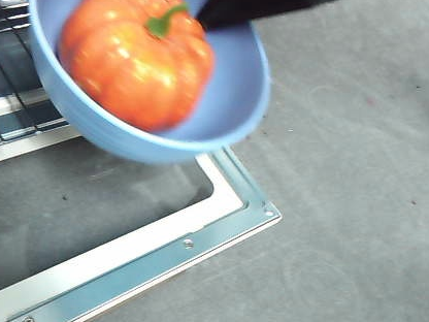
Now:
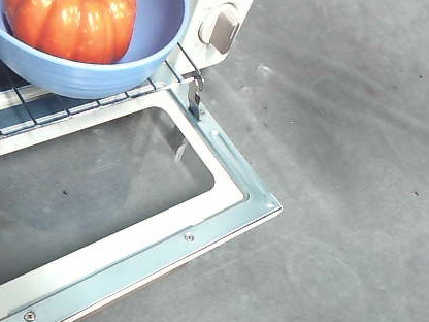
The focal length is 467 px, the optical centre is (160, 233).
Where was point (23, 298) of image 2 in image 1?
[22, 304]
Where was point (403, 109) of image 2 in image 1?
[401, 119]
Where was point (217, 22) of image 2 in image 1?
hidden
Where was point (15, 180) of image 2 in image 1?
[16, 185]
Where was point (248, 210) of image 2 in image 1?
[246, 217]
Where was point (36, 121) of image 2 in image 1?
[37, 127]
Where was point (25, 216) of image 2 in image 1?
[24, 221]
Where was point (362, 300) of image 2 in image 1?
[360, 309]
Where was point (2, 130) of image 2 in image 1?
[3, 135]
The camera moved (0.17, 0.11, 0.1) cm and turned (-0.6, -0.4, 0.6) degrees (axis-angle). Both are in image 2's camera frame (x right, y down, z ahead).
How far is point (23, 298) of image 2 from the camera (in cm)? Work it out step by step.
Same point in image 1: (22, 304)
Lens distortion: small
Corrected for the turn = (22, 304) rotated by (0.6, 0.4, -0.6) degrees = (26, 300)
Parallax in x = 26 - 23 = 3 px, too small to triangulate
Depth by eye ≈ 28.1 cm
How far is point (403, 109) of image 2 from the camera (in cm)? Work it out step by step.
Same point in image 1: (401, 119)
Lens distortion: small
Corrected for the turn = (401, 119) rotated by (0.6, 0.4, -0.6) degrees = (405, 111)
Parallax in x = 405 - 403 = 2 px, too small to triangulate
Depth by eye ≈ 52.6 cm
